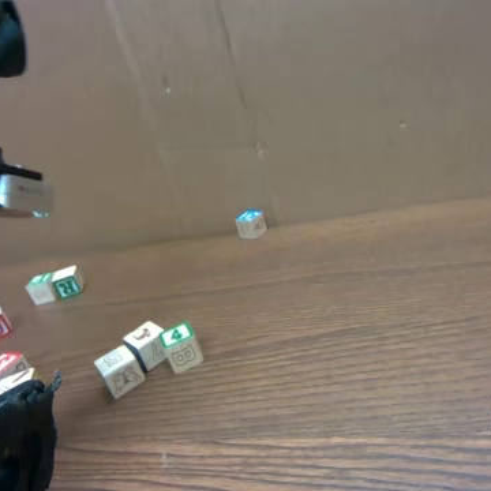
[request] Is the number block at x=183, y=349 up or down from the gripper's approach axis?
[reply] Down.
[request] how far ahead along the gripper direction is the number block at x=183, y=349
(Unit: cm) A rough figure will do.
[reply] About 25 cm.
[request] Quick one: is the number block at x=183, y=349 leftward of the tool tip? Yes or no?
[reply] Yes.
